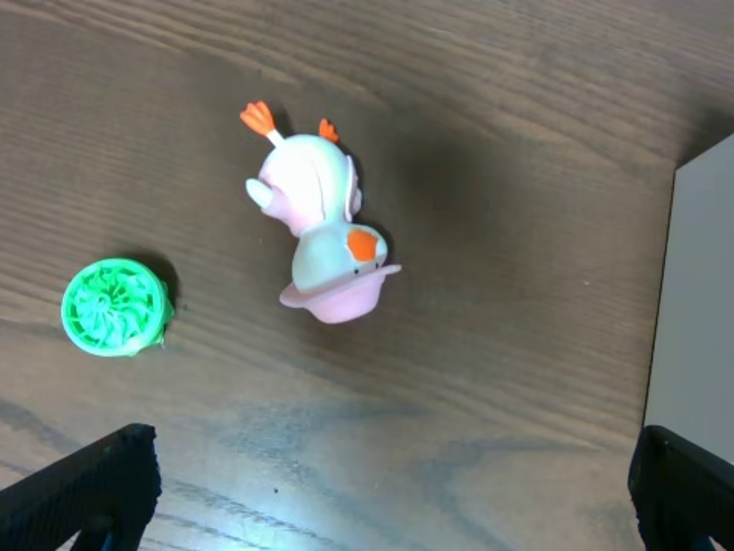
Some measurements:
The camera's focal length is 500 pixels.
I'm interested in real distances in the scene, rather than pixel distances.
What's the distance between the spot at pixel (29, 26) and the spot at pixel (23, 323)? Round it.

19 cm

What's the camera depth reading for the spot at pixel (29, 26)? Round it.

33 cm

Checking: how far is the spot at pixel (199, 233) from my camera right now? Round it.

30 cm

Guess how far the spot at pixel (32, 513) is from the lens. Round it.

7 cm

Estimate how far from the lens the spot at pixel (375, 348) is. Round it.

29 cm

